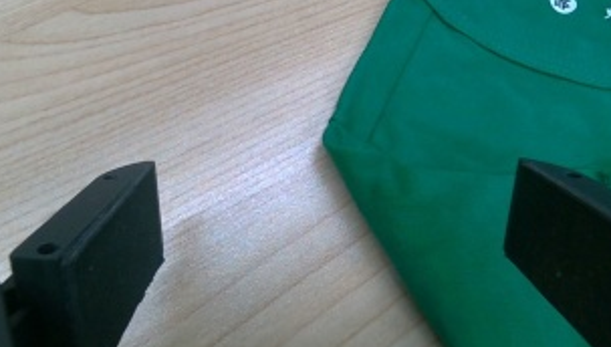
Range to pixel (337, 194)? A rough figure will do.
Maybe 13 cm.
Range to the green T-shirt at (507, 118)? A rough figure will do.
Maybe 15 cm.
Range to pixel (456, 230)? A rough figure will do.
Maybe 13 cm.
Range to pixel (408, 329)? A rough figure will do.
Maybe 13 cm.
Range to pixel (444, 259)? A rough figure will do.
Maybe 13 cm.
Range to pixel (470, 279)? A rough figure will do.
Maybe 13 cm.
